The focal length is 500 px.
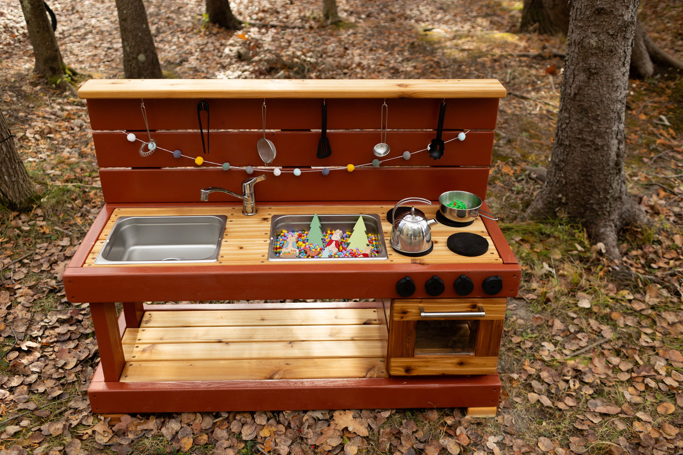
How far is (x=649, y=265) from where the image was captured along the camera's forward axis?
4336 millimetres

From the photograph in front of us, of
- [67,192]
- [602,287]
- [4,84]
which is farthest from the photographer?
[4,84]

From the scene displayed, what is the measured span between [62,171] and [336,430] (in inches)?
158

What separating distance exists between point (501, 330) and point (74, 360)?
2.85 m

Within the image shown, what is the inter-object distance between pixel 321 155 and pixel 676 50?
7.48 metres

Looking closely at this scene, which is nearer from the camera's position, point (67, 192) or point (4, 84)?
point (67, 192)

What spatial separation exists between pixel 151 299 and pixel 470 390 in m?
1.97

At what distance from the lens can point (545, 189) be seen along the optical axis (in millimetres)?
4719

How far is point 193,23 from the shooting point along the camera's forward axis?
10109 mm

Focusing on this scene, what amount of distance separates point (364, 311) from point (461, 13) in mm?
9373

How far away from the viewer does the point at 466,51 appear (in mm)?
8727

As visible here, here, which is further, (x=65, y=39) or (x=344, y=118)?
(x=65, y=39)

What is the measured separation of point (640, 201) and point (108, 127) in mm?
4834

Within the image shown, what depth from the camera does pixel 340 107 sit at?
3174 millimetres

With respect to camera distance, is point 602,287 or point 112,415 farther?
point 602,287

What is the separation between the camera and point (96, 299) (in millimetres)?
2730

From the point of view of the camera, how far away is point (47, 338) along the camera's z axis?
142 inches

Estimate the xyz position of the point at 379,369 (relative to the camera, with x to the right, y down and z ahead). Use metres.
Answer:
(0.25, 0.91, 3.20)

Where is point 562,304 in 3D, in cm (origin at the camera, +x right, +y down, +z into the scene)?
(177, 61, 400)

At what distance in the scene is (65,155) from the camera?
5.50 m

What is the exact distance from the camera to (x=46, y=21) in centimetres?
656

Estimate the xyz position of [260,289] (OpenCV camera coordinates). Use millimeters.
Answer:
(-451, 344, 2762)

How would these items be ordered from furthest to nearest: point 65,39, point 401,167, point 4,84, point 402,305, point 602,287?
point 65,39 → point 4,84 → point 602,287 → point 401,167 → point 402,305
